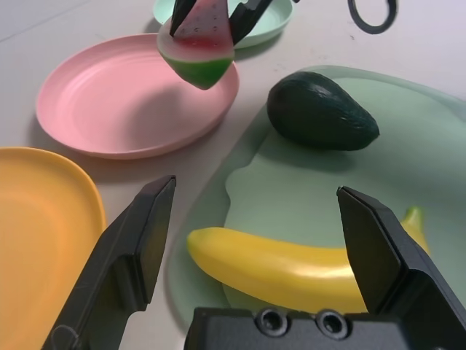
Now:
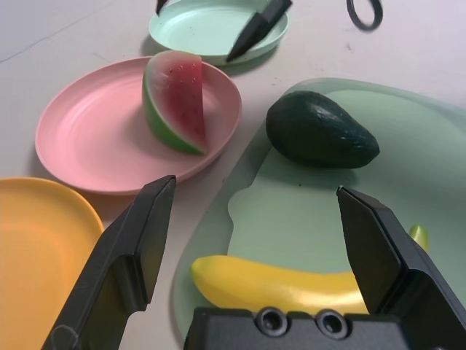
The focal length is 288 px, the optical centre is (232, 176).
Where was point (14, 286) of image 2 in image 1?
[7, 250]
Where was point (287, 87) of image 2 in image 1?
[288, 73]
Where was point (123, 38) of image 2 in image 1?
[126, 17]
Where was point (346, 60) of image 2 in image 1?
[350, 49]
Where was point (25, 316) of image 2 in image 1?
[17, 279]
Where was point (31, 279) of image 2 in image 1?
[25, 244]
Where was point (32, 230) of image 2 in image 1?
[27, 196]
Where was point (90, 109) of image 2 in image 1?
[91, 82]
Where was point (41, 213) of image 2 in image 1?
[38, 180]
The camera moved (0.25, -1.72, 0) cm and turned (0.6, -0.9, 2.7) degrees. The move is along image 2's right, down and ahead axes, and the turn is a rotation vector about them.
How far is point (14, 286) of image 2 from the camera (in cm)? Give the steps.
In image 1: (7, 250)
Lens distortion: small
Corrected for the turn = (7, 250) rotated by (-0.6, 0.9, -2.7) degrees = (17, 263)
Disparity in y = 263 − 286 = -23 px
Pixels from centre = 263 − 176 = 87 px
Depth = (focal length × move down − pixels from centre × move ahead) / disparity = (288 × (-1.72) − 87 × 0) / (-23) = (-495.36 − 0) / (-23) = -495.36 / (-23) = 21.5 cm
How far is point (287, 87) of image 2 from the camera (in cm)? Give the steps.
In image 1: (288, 73)
Lens distortion: small
Corrected for the turn = (288, 73) rotated by (-0.6, 0.9, -2.7) degrees = (288, 73)
Disparity in y = 73 − 87 = -14 px
Pixels from centre = 73 − 176 = -103 px
Depth = (focal length × move down − pixels from centre × move ahead) / disparity = (288 × (-1.72) − (-103) × 0) / (-14) = (-495.36 − 0) / (-14) = -495.36 / (-14) = 35.4 cm
